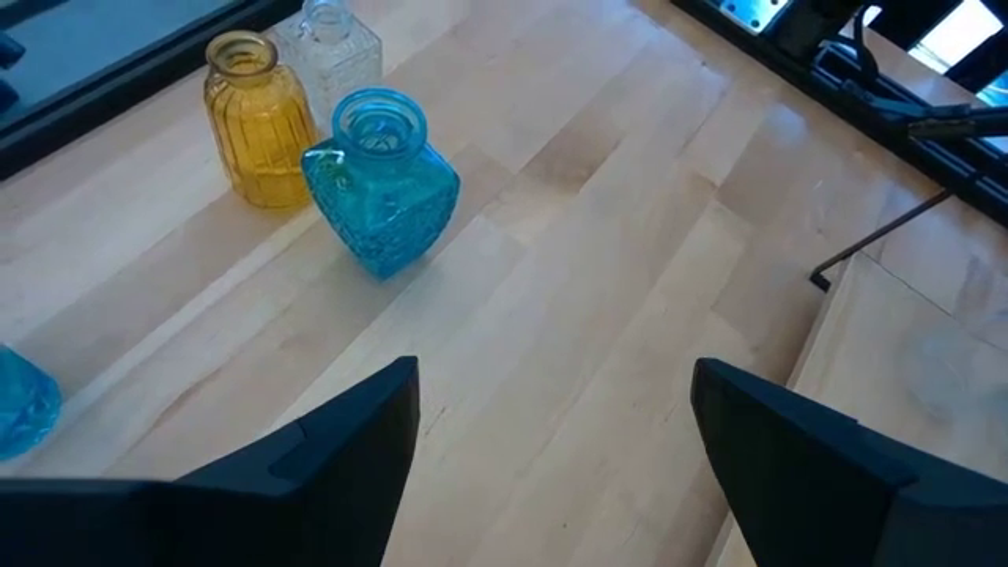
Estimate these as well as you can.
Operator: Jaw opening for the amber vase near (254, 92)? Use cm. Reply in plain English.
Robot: Measured across, the amber vase near (254, 92) comes to 6 cm.
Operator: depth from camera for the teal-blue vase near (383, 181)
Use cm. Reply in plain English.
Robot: The z-distance from the camera to the teal-blue vase near (383, 181) is 27 cm.
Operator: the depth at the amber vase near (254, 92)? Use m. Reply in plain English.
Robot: Seen from the camera, the amber vase near (254, 92) lies at a depth of 0.28 m.
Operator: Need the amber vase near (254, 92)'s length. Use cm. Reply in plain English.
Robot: The real-world length of the amber vase near (254, 92) comes to approximately 11 cm.
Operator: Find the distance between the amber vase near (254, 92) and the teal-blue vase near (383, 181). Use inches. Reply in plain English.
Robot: The segment joining the amber vase near (254, 92) and the teal-blue vase near (383, 181) has a length of 4 in.
